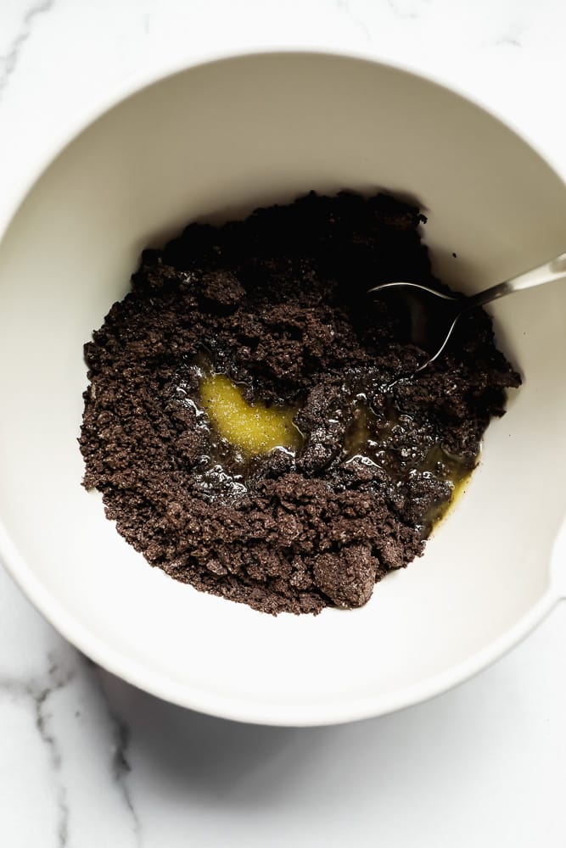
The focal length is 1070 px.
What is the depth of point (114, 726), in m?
0.386
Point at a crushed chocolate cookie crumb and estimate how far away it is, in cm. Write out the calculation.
Position in the image: (283, 365)
Endpoints: (175, 576), (412, 209)
Span in the image = √((412 - 175)² + (576 - 209)²) = 437 px
Actual span ≈ 16.0 cm
Depth = focal length · actual span / span in the image = 1070 · 16.0 / 437 = 39.2 cm
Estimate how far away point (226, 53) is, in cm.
33.9
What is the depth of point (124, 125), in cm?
34.8
